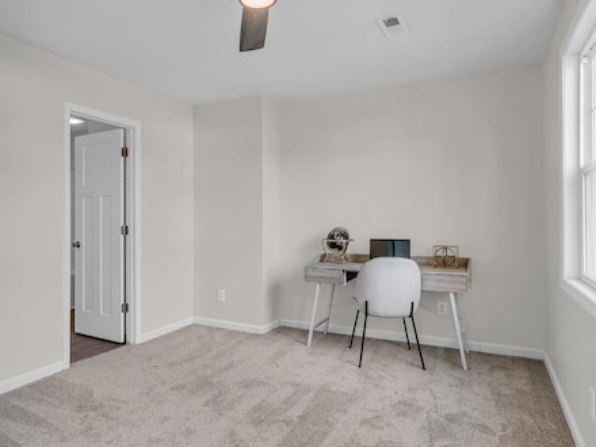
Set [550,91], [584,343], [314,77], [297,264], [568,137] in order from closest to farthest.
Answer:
[584,343], [568,137], [550,91], [314,77], [297,264]

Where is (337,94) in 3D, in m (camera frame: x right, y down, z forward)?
(0.37, -1.24, 4.49)

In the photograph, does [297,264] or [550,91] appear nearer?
[550,91]

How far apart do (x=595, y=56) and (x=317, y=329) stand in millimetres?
3045

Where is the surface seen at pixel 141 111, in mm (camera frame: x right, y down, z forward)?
(-1432, -1020, 4058)

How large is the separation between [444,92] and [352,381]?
258cm

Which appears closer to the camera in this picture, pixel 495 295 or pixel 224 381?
pixel 224 381

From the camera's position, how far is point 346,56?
3.49m

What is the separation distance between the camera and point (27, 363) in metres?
2.97

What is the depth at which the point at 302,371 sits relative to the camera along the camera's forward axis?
133 inches

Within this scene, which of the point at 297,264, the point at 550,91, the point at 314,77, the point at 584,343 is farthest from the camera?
the point at 297,264

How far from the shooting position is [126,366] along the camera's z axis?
3.37 metres

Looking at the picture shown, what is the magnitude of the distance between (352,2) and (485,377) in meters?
2.65

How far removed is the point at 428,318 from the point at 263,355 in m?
1.51

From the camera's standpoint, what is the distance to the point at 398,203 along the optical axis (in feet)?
14.1

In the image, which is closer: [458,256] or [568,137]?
[568,137]

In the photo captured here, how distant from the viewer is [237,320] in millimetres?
4527

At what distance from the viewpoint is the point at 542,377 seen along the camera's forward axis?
134 inches

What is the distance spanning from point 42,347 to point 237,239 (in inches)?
80.0

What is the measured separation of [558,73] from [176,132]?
3.19 meters

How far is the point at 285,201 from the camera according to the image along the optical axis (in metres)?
4.75

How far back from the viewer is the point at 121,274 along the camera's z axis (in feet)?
13.0

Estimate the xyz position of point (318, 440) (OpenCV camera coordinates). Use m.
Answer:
(0.10, 1.11, 2.35)
